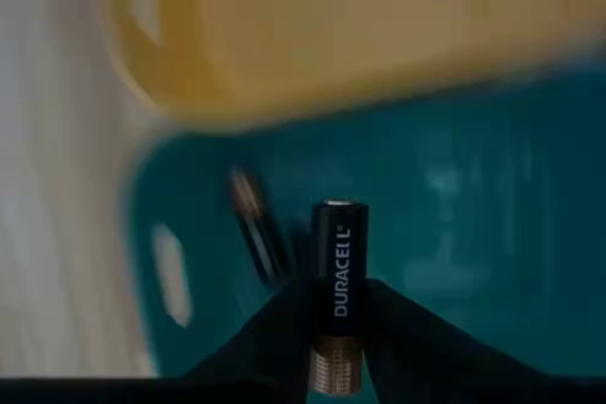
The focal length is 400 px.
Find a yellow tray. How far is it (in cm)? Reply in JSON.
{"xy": [242, 63], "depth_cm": 15.9}
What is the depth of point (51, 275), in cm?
20.5
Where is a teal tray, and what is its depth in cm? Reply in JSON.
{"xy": [486, 170], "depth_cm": 15.2}
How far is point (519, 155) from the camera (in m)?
0.15
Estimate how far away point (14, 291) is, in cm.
21.2
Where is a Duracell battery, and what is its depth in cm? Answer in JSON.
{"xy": [338, 232], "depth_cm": 9.5}
